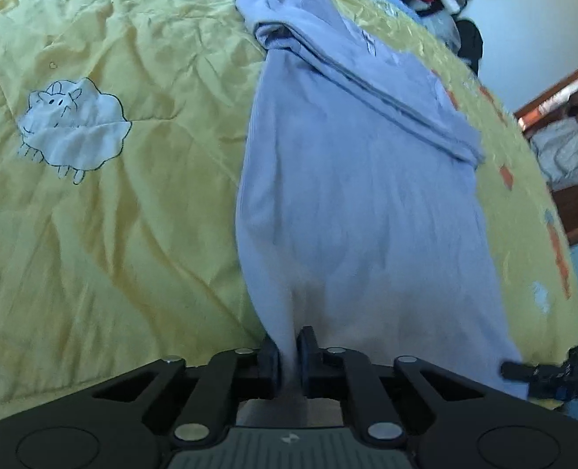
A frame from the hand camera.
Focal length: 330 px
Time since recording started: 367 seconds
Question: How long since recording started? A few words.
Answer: 367 seconds

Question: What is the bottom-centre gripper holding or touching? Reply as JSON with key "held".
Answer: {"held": "light blue cloth"}

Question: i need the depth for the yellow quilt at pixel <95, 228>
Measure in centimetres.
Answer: 13.2

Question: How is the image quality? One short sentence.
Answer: The image is fairly soft and slightly blurry, with dim lighting near the bottom.

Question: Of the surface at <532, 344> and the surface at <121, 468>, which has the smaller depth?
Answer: surface at <121, 468>

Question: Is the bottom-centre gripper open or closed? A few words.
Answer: Closed, or nearly so

